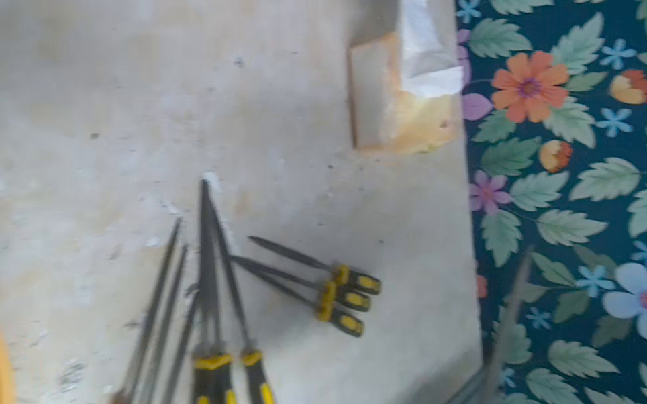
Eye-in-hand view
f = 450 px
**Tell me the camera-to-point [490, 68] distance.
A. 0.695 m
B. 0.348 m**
A

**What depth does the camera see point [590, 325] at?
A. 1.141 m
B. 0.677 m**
B

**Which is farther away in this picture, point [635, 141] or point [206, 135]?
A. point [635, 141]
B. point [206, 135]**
A

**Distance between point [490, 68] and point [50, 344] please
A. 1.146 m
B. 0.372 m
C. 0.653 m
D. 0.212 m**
C

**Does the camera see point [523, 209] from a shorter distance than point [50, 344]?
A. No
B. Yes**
A

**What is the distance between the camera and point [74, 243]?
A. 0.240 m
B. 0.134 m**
A

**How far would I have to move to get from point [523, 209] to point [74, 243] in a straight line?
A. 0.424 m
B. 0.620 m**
B

